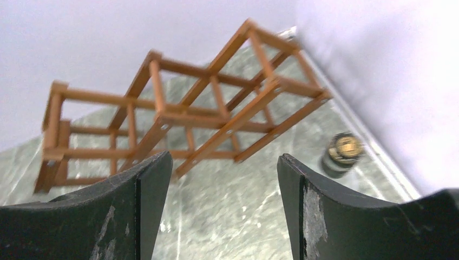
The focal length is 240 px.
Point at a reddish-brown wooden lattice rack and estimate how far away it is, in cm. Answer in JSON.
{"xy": [231, 124], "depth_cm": 35.0}
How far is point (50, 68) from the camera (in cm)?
49.1
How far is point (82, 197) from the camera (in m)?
0.076
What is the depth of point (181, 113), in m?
0.468
